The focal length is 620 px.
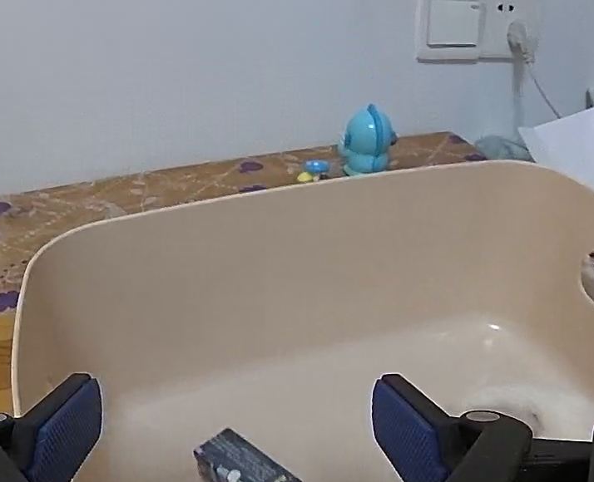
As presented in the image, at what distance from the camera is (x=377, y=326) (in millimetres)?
368

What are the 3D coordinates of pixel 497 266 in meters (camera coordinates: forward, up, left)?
(0.372, -0.016, -0.125)

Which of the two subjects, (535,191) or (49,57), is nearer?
(535,191)

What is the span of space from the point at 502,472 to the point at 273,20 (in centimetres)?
55.0

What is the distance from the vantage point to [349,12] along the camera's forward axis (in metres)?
0.597

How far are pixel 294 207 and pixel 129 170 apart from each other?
0.327 meters

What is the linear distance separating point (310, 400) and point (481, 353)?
0.115 m

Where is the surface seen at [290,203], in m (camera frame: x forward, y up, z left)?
(0.312, 0.019, 0.003)

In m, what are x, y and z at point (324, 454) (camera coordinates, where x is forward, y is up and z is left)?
(0.307, -0.110, -0.015)

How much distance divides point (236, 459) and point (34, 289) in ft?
0.398

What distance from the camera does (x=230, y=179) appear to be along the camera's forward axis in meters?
0.582

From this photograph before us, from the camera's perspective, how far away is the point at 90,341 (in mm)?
295

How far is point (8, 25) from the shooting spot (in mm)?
478

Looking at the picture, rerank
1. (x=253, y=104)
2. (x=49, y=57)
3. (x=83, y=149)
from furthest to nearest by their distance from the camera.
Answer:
(x=253, y=104) → (x=83, y=149) → (x=49, y=57)

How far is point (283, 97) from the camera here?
2.023ft

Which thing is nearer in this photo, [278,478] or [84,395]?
[84,395]

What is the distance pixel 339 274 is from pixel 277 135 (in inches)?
12.67

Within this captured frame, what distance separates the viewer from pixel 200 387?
1.107 feet

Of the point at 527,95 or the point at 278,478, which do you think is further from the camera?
the point at 527,95

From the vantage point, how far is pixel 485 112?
727 mm

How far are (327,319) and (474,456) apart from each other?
0.868 feet

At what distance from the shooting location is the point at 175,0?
1.731 ft

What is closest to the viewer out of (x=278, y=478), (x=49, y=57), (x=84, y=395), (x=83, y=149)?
(x=84, y=395)
